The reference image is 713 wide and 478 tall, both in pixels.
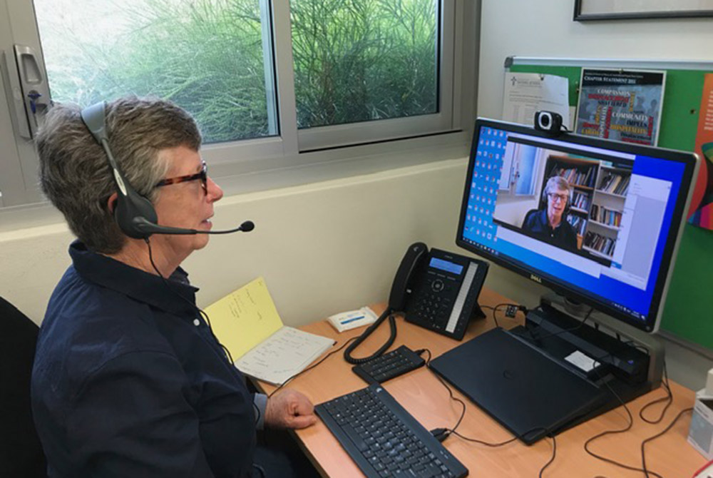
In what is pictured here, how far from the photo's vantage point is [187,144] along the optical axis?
1.01 metres

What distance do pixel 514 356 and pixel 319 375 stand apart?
0.48m

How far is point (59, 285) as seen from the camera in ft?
3.39

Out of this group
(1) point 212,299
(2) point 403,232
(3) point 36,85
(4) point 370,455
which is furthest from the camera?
(2) point 403,232

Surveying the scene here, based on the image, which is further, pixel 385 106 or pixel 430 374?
pixel 385 106

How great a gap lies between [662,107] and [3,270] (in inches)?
61.6

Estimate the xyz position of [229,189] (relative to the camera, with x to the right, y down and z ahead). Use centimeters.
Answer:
(-35, -14, 160)

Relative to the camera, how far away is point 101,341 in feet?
2.90

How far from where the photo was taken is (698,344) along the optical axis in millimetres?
1350

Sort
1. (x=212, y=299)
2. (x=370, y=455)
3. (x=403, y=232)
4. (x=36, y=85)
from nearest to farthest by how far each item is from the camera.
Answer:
(x=370, y=455) → (x=36, y=85) → (x=212, y=299) → (x=403, y=232)

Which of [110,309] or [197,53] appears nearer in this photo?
[110,309]

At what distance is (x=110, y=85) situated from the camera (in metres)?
1.46

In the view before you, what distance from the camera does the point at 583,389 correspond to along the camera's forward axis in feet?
4.13

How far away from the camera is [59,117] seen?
0.95 m

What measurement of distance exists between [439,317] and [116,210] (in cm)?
97

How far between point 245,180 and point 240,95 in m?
0.25

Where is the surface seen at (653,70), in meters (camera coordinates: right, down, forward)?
(0.69, -0.39, 1.33)

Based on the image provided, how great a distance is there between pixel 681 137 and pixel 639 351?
498 mm

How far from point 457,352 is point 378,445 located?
15.7 inches

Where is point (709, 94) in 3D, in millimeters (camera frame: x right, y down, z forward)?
(759, -311, 1230)

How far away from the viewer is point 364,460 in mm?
1113

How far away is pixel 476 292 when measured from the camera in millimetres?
1581

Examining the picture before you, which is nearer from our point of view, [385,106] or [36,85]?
[36,85]
